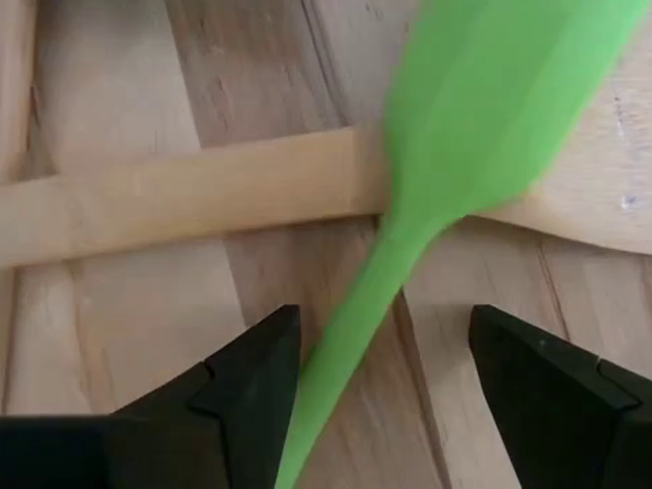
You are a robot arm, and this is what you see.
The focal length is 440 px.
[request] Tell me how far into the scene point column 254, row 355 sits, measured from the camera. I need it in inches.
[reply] Approximately 3.0 in
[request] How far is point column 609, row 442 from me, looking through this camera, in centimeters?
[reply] Approximately 5.7 cm
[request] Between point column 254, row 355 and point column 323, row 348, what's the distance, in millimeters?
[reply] Approximately 33 mm
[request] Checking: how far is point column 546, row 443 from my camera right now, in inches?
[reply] Approximately 2.8 in
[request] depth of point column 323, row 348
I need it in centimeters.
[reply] Approximately 10.8 cm
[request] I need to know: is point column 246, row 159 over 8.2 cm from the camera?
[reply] Yes
